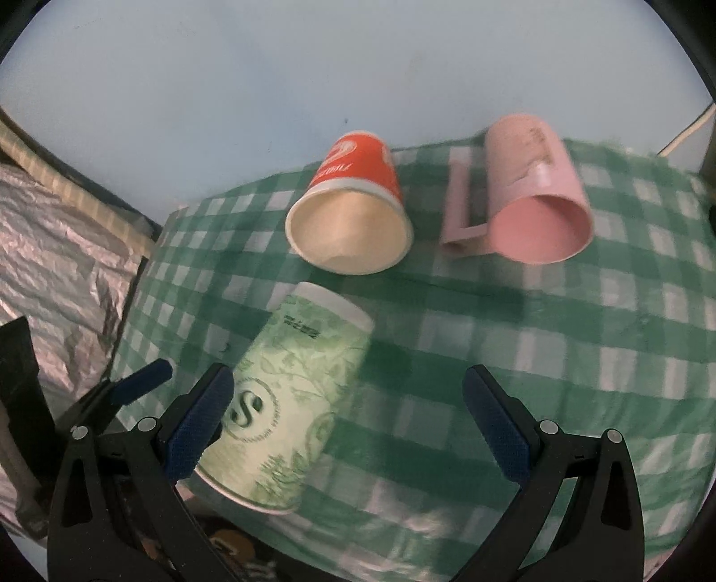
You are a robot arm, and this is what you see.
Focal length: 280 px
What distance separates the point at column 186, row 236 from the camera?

378 millimeters.

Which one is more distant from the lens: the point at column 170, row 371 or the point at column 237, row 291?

The point at column 237, row 291.

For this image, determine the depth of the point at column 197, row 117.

252 millimeters.

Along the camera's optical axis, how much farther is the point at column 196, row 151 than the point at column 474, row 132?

85 millimeters.

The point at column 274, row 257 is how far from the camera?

270 millimeters.

